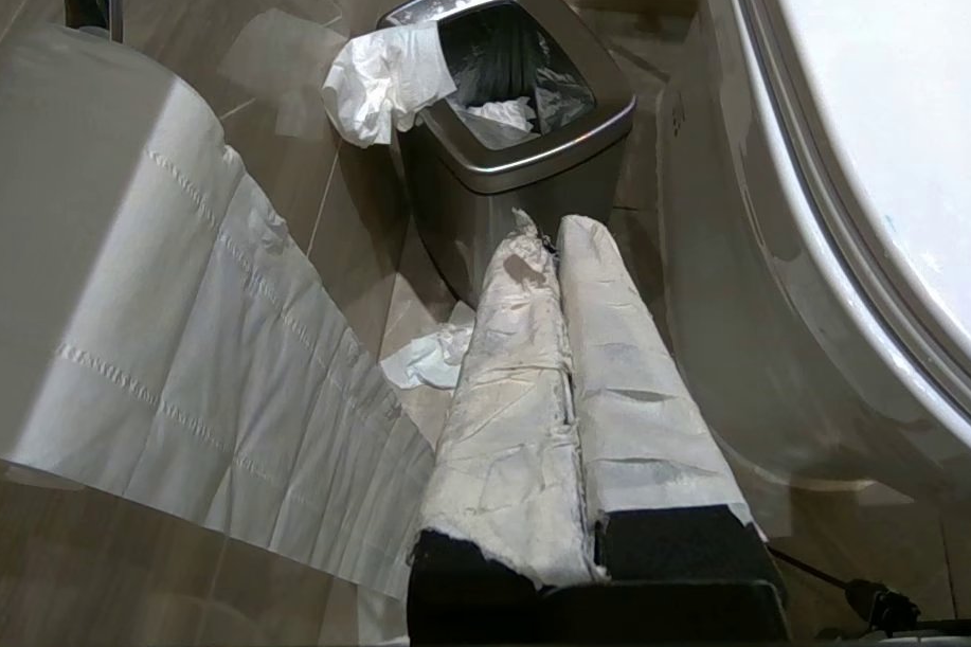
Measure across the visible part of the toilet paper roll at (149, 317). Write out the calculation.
Real span ≈ 9.9 cm
Edges: (99, 487), (211, 112)
Span in the image = √((211 - 99)² + (487 - 112)²) = 391 px
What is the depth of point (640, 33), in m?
1.031
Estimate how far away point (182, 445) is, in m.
0.190
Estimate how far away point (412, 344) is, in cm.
78.0
